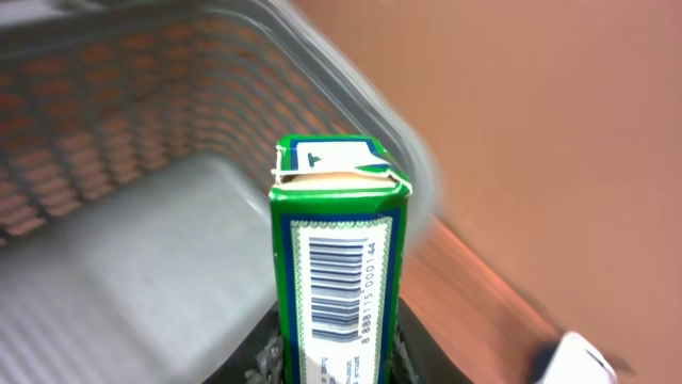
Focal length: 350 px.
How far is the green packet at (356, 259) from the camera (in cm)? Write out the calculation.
Actual size ~ 2.3 cm
Opposite edges: (274, 259), (401, 259)
Size in pixels = 401 - 274 = 127 px
Distance = focal length * actual size / size in pixels = 350 * 2.3 / 127 = 6.3 cm
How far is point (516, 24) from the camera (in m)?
0.40
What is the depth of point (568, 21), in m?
0.37
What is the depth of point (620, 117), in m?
0.40
